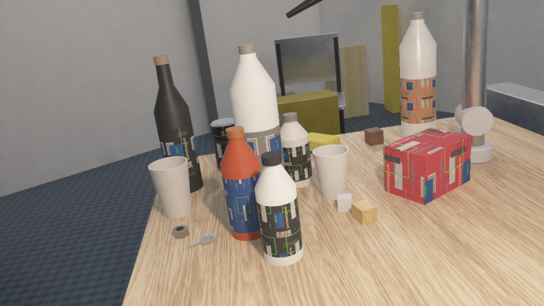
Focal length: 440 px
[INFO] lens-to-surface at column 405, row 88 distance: 112 cm
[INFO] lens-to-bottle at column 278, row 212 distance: 64 cm
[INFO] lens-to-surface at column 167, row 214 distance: 87 cm
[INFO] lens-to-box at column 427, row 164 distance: 78 cm
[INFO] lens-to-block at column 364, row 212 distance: 75 cm
